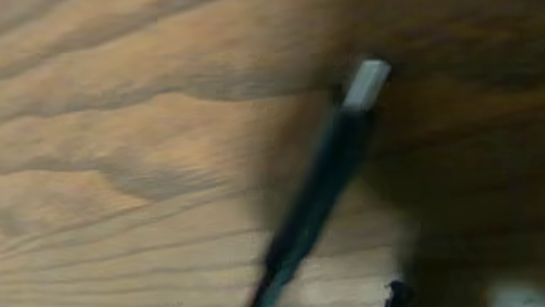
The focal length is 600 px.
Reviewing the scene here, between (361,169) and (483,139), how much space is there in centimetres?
2.0

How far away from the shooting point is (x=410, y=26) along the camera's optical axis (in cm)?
7.5

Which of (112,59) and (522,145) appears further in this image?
(112,59)

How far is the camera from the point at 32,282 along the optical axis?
19.6 centimetres

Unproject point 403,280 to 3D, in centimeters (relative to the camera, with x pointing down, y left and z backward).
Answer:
(2.0, -2.0, -9.3)

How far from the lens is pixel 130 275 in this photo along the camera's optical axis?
150mm

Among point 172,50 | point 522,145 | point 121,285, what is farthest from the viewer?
point 121,285

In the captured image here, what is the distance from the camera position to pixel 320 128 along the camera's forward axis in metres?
0.091

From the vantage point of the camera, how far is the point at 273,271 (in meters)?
0.112

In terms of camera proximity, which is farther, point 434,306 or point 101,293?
point 101,293

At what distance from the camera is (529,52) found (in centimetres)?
6.7

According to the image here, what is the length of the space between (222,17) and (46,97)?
66mm

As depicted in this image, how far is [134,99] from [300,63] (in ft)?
0.144

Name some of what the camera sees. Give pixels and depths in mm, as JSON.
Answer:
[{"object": "charger", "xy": [319, 181], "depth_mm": 96}]

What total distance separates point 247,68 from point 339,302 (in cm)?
4.3

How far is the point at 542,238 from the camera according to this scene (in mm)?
75

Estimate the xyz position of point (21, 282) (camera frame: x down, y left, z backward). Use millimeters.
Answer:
(44, 86, -203)

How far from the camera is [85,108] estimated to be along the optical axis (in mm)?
132
